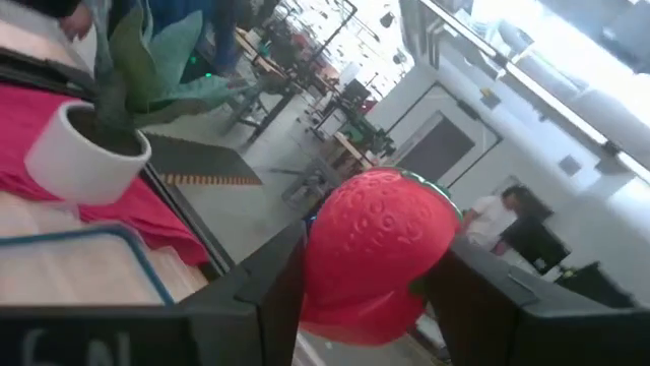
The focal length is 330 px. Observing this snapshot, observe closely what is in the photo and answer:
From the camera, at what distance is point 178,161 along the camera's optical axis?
232.7 cm

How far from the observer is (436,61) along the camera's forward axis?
3.32 meters

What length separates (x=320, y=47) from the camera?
11.506ft

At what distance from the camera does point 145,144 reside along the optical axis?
0.41 metres

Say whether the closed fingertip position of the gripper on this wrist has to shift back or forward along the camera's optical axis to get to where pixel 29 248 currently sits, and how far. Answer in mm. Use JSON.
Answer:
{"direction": "forward", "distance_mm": 176}

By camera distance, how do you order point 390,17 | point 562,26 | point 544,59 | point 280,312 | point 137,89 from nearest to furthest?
point 280,312 < point 137,89 < point 562,26 < point 544,59 < point 390,17

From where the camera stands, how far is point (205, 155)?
2.73 meters

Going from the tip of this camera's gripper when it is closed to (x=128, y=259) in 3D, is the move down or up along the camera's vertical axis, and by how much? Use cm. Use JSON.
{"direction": "down", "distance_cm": 6.4}

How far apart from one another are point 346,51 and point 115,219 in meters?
3.45

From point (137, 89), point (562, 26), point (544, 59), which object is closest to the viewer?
point (137, 89)

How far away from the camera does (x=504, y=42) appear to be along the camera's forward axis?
117.30 inches

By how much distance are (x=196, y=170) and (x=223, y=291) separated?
8.330 ft

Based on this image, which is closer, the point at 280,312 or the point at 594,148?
the point at 280,312

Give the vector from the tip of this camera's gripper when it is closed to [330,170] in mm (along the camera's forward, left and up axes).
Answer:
(3106, -44, 135)

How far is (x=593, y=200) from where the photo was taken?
294.5 centimetres

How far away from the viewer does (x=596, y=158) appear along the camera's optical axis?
2.95 meters

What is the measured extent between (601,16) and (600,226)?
1.76 metres

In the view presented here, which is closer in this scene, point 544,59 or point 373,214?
point 373,214

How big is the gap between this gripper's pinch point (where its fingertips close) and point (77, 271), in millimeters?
312

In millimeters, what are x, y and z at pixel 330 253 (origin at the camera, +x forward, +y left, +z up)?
(92, -2, -20)

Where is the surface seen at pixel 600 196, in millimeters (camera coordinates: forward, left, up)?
(2932, -2471, -130)

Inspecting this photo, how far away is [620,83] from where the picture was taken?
246.5 centimetres

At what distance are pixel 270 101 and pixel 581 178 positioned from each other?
305.7 cm

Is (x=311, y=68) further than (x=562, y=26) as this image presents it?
Yes

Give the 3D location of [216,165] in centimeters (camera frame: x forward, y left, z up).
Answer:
(274.2, 89.6, 14.1)

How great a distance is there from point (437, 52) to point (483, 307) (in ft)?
12.06

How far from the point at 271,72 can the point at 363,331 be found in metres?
3.34
